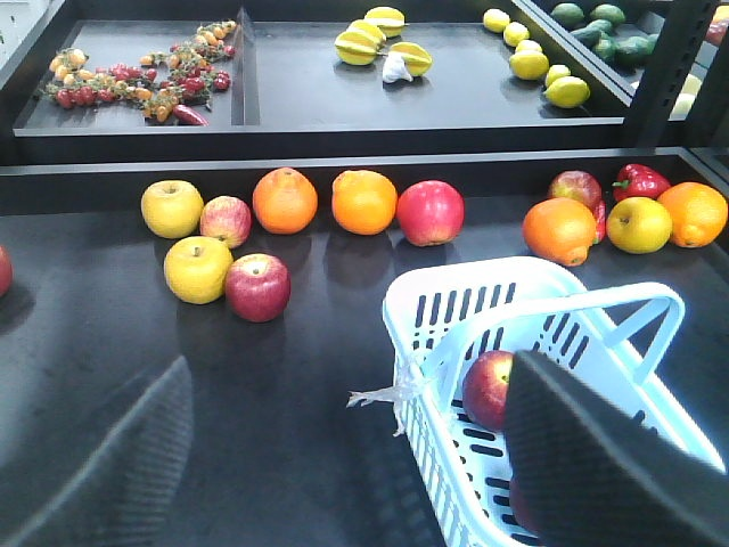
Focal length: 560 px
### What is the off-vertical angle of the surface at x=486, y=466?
About 88 deg

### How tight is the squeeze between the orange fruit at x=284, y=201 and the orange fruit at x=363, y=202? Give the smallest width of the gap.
About 19 millimeters

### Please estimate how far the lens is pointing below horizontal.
About 43 deg

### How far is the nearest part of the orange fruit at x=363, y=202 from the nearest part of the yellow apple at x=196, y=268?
About 166 millimeters

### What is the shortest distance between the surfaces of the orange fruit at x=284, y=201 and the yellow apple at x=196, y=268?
About 94 millimeters

